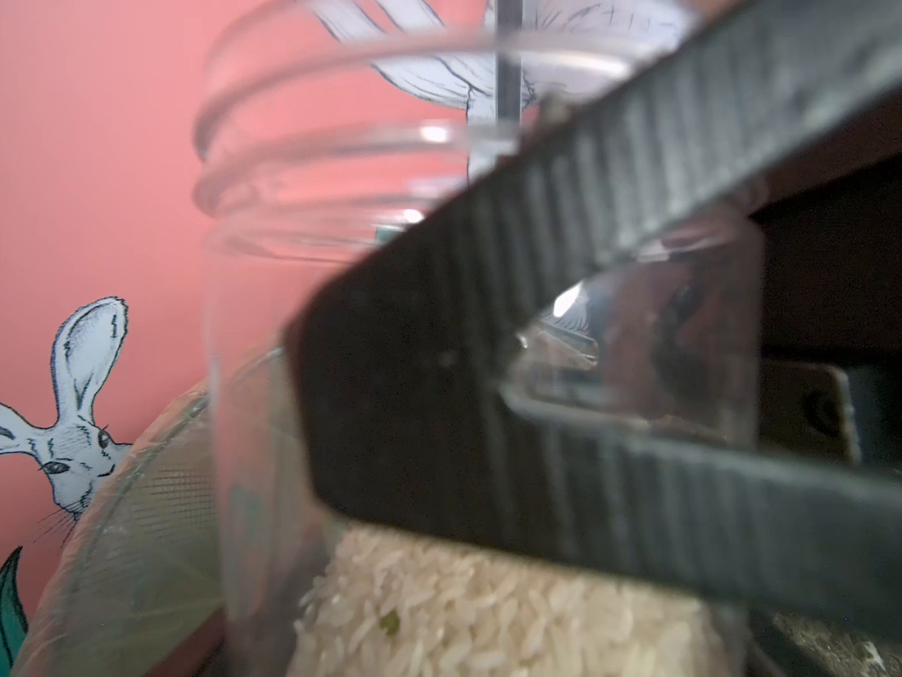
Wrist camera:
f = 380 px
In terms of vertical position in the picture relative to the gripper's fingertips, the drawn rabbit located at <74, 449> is further up.
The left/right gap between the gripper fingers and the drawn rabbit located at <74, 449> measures 0.37 metres to the left.
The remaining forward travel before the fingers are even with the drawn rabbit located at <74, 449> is 0.20 metres.
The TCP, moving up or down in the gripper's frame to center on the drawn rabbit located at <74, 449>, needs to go 0.16 metres down.
